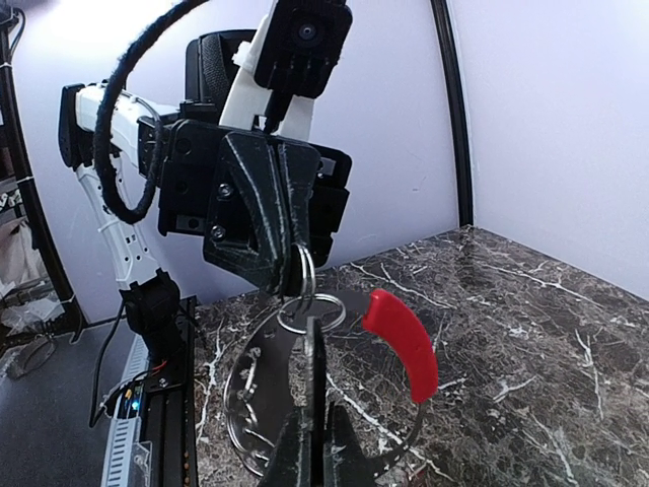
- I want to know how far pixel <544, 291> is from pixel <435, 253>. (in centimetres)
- Straight line: 26.8 cm.
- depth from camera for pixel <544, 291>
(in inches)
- The depth is 19.9 in.
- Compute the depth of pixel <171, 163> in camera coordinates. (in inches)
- The depth is 6.3 in.
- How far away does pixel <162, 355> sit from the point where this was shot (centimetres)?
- 50.6 cm, roughly.
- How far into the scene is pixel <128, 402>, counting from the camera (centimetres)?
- Depth: 42.8 cm.
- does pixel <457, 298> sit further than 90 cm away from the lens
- no
